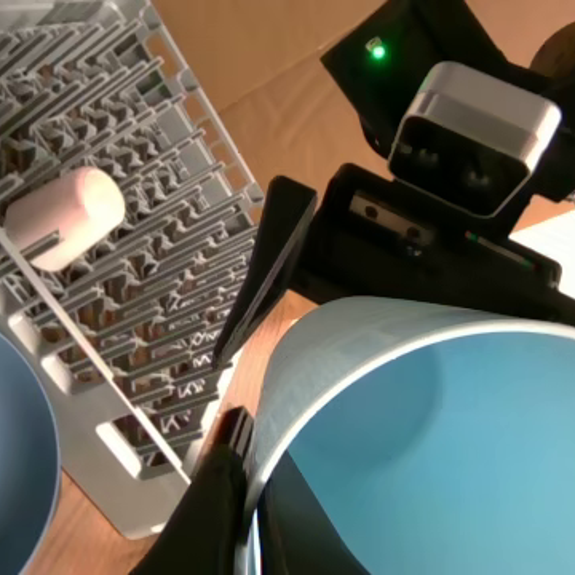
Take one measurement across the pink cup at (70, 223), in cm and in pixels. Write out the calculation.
True size ~ 6.3 cm
Opposite edges: (45, 184), (87, 248)
Apparent size = sqrt((87 - 45)**2 + (248 - 184)**2) = 77 px
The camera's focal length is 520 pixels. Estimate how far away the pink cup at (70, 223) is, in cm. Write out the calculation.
Distance = focal length * true size / apparent size = 520 * 6.3 / 77 = 42.5 cm
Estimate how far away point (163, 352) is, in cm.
60.3
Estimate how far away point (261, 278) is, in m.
0.200
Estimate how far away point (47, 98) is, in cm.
55.0
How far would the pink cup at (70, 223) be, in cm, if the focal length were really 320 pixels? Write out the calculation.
Distance = focal length * true size / apparent size = 320 * 6.3 / 77 = 26.2 cm
